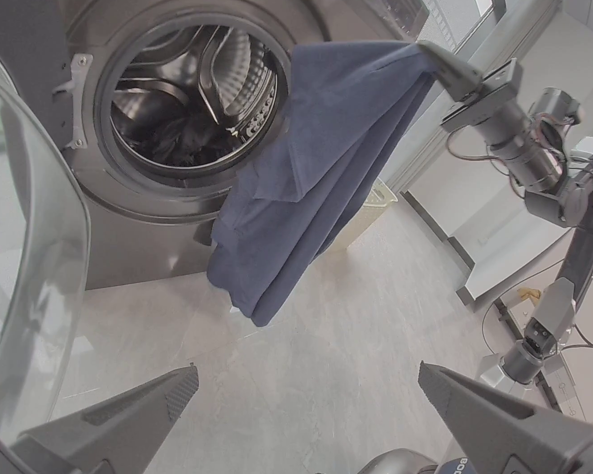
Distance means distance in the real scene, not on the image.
How distant is point (425, 136) from point (423, 266)?
3.4 feet
Tell me how far it is between point (416, 131) and the drum at (178, 136).
6.0 feet
Need depth of the drum at (178, 136) from the camera.
1.5 feet
How far off is point (423, 266) from whoever took this picture?
5.1 feet
What's the depth of point (218, 293) in this frame?
2.2 feet
what depth is point (331, 389) at
2.0 feet
Estimate how far point (480, 320) lies from point (442, 106) in the physical scene.
5.8 feet
